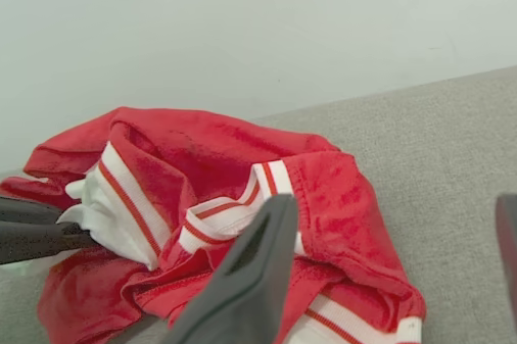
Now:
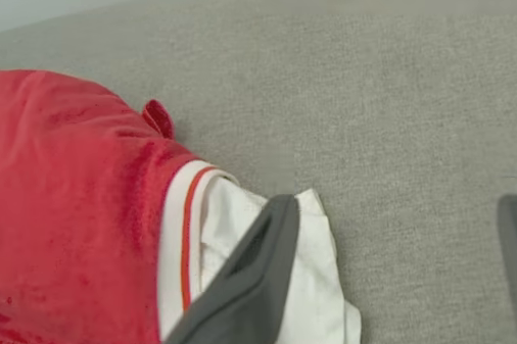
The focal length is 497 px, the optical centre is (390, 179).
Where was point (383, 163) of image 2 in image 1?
hidden
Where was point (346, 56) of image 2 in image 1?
hidden
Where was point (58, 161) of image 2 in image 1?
moved
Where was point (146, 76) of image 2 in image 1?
hidden
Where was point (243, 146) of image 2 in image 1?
hidden
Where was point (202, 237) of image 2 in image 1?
out of view
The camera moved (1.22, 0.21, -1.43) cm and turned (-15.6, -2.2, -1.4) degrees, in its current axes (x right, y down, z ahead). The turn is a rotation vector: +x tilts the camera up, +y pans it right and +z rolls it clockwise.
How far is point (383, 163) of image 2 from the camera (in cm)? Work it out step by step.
Same point in image 1: hidden, so can't triangulate
Estimated depth ≈ 28.0 cm
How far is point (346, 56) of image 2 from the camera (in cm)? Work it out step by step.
Same point in image 1: hidden, so can't triangulate
Estimated depth ≈ 34.4 cm
